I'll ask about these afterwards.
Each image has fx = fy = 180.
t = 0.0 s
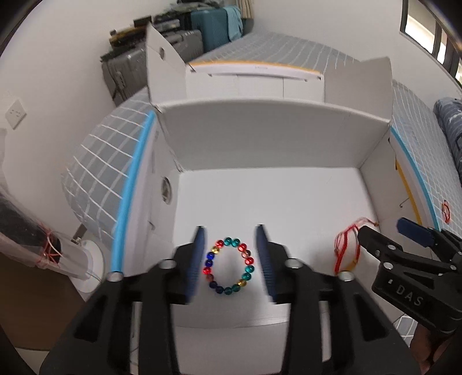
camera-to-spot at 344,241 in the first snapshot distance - 20.6 cm
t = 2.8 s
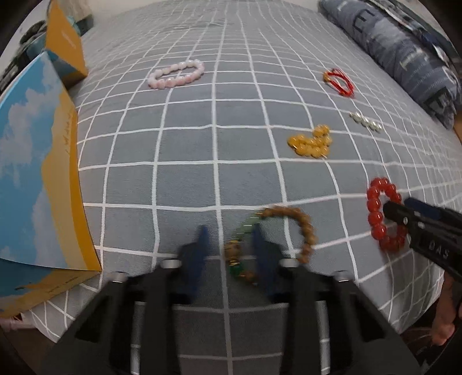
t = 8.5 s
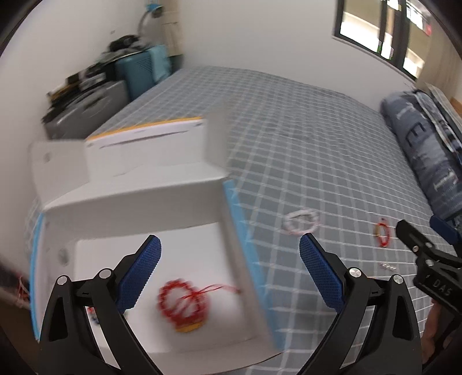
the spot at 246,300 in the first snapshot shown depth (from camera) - 17.6 cm
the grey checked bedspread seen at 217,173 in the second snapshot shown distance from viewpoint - 13.4 cm
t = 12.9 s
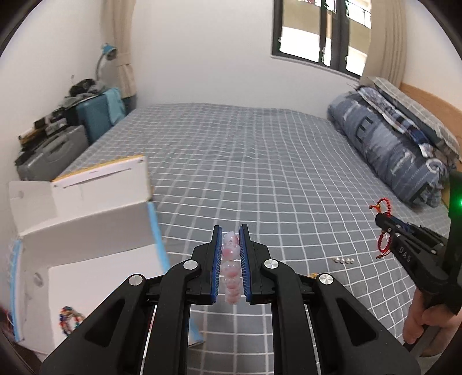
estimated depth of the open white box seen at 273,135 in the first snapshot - 21.2 cm
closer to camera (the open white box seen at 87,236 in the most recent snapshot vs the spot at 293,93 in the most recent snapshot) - The open white box seen at 87,236 in the most recent snapshot
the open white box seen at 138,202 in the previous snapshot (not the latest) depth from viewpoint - 23.2 cm
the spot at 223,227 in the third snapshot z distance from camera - 32.4 cm
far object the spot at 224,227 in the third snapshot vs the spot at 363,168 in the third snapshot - The spot at 363,168 in the third snapshot
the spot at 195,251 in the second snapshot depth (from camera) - 9.0 cm
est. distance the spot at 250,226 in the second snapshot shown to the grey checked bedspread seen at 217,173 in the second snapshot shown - 4.7 cm
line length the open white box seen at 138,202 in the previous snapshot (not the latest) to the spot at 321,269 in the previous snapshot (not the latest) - 23.7 cm
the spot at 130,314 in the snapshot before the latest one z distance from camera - 20.2 cm
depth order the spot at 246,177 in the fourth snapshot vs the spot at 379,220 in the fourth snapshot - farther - The spot at 246,177 in the fourth snapshot
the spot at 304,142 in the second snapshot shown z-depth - 14.8 cm
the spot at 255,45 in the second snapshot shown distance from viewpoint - 26.3 cm
